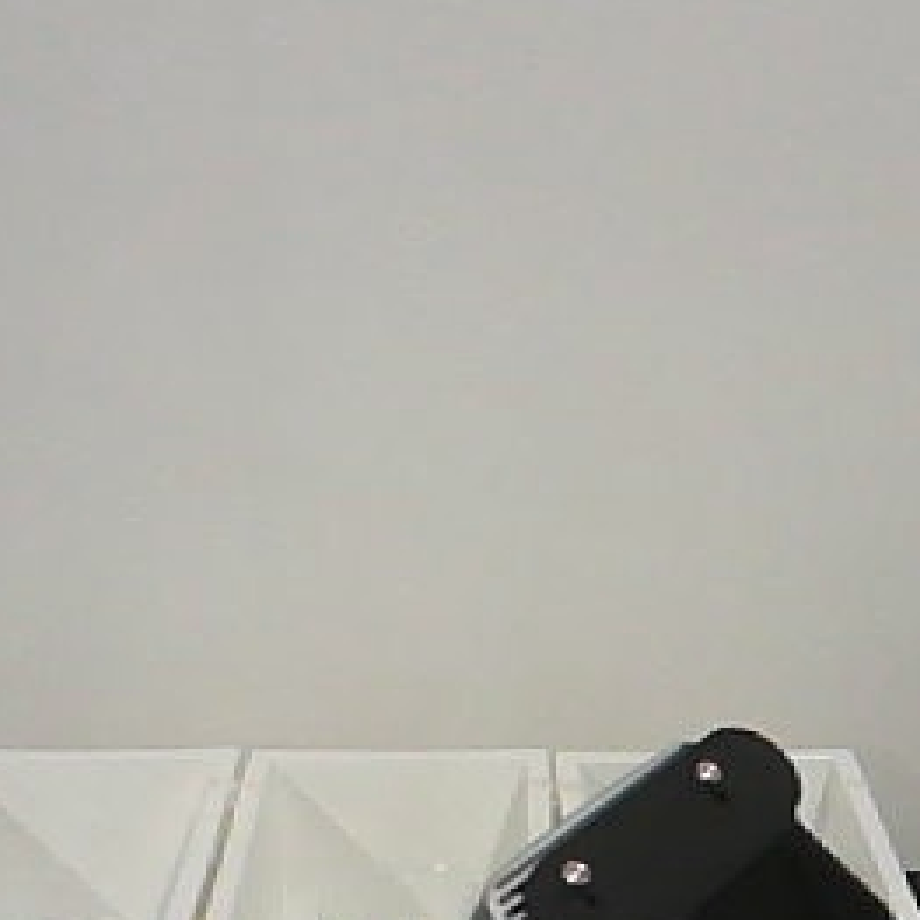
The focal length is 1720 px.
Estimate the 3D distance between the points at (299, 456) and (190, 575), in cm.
8.8
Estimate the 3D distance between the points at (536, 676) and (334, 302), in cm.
22.8
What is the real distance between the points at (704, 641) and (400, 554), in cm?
17.0
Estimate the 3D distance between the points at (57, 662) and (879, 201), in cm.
48.8
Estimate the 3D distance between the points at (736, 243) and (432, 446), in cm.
18.3
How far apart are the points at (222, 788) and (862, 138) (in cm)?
44.5
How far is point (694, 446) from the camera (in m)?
0.883
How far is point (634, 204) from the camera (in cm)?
83.5
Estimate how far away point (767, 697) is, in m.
0.942
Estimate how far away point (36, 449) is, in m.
0.877
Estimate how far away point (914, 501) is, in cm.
89.5
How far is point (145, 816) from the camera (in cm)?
88.7
